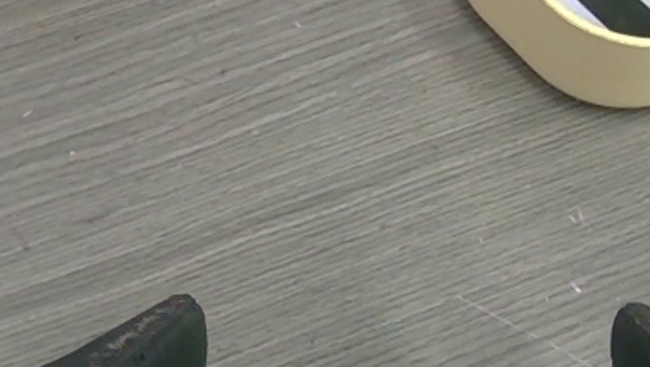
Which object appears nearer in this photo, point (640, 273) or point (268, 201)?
point (640, 273)

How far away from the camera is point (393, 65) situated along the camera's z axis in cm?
26.0

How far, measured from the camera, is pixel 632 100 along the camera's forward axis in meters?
0.234

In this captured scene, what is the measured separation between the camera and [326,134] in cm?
25.2

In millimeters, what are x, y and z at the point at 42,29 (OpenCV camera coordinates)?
(-94, -51, 280)

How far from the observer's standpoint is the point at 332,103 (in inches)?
10.11

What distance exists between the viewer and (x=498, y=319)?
221 millimetres

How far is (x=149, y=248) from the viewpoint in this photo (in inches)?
9.54

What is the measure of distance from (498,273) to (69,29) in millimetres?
166

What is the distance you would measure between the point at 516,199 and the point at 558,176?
1.6cm

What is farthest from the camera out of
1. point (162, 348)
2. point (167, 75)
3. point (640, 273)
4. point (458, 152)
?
point (167, 75)

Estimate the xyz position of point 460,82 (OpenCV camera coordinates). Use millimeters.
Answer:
(45, -33, 255)

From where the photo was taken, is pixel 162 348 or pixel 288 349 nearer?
pixel 162 348

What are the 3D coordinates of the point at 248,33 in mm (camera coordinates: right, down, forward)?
(-24, -50, 271)

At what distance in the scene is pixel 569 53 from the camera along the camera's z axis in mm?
227

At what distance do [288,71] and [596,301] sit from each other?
0.404ft

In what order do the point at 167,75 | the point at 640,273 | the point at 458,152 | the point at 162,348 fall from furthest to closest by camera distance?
the point at 167,75
the point at 458,152
the point at 640,273
the point at 162,348

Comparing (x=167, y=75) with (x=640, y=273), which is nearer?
(x=640, y=273)

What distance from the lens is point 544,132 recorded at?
0.244m

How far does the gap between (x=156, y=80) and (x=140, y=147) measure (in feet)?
0.081

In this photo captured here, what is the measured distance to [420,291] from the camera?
227 mm

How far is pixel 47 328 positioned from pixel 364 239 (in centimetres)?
9.5

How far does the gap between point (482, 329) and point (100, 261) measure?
115mm
